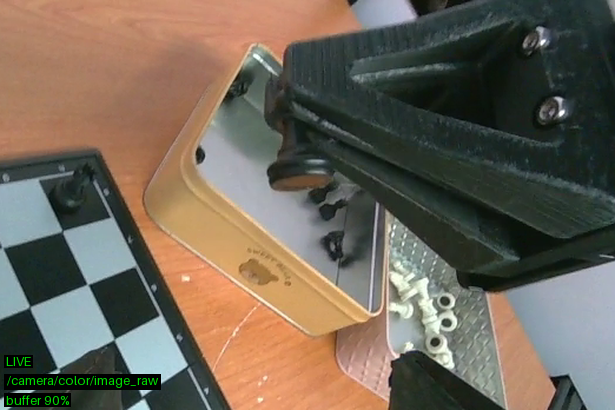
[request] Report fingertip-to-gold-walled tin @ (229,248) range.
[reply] 0.211 metres
